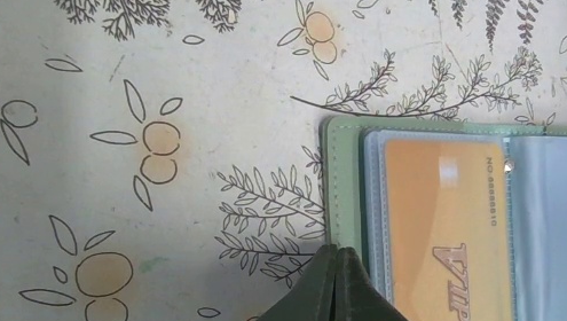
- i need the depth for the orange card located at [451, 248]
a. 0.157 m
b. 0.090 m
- a
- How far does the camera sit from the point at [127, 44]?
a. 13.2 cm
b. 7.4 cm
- a
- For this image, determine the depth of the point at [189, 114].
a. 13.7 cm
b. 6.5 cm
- a
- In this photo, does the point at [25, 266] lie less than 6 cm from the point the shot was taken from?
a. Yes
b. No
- b
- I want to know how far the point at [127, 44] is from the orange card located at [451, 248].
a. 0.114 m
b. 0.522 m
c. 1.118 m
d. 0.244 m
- a
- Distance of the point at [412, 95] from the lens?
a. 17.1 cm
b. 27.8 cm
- a
